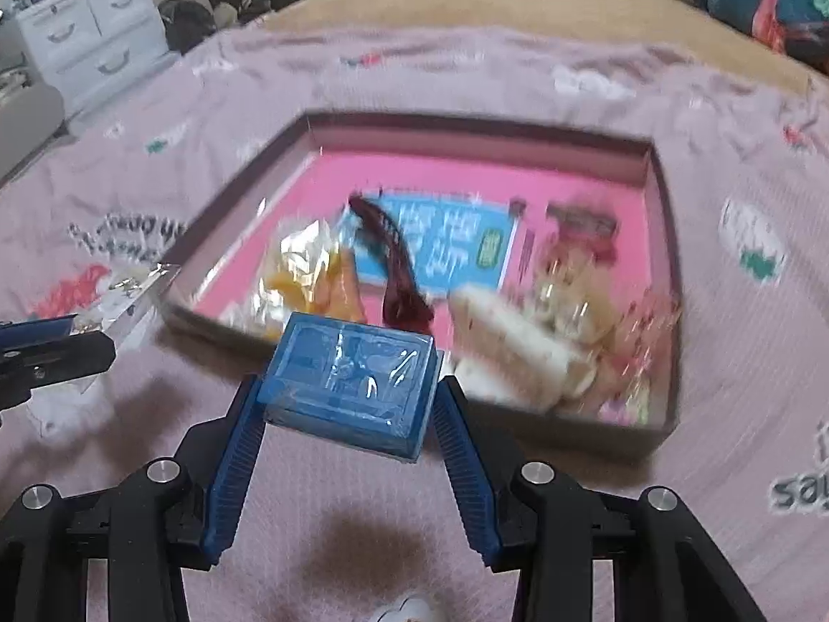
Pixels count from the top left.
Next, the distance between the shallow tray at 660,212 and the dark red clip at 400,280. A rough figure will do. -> 7 inches.
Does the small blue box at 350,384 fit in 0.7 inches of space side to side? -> Nope.
